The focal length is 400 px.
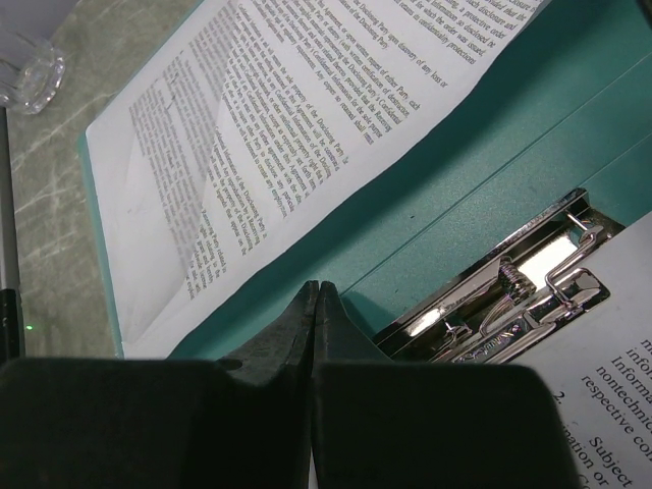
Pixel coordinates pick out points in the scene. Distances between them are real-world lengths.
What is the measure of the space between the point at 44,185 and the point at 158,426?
1.144ft

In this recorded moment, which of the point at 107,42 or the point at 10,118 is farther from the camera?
the point at 10,118

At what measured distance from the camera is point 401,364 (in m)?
0.03

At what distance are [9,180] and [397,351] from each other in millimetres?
374

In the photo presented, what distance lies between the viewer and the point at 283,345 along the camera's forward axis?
8.6 cm

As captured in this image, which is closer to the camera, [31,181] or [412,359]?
[412,359]

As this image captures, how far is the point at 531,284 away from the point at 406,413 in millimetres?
103

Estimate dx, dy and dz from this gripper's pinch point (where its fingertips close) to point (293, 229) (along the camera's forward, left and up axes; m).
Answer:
(0.020, 0.012, 0.024)

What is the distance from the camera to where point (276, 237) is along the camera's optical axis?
17.3 cm

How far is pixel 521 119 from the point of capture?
0.14 m

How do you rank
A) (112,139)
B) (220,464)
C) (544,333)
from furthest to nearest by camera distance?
(112,139), (544,333), (220,464)

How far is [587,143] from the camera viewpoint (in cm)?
12.4

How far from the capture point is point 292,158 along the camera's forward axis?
18.3 cm

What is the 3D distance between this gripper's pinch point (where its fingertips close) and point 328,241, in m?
0.02

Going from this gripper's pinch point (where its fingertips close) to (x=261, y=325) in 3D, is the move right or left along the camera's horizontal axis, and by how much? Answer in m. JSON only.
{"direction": "left", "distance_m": 0.025}

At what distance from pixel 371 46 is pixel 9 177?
340 mm

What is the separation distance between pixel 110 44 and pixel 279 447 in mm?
359

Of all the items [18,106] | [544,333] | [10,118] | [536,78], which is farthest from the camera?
[10,118]

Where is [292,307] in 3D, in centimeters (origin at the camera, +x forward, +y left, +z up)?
(11.4, 1.2, -1.8)

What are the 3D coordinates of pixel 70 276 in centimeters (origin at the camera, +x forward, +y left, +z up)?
(25.0, 16.6, -2.2)

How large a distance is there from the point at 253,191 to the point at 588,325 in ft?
0.47

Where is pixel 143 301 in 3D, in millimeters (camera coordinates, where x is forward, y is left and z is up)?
(206, 99, -30)

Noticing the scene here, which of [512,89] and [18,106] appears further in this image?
[18,106]

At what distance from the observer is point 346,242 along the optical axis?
156mm

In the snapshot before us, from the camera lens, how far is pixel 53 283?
0.847ft

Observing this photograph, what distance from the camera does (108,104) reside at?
28.7 cm

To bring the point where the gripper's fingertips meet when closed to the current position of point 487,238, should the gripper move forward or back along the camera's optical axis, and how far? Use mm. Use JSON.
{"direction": "back", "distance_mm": 18}
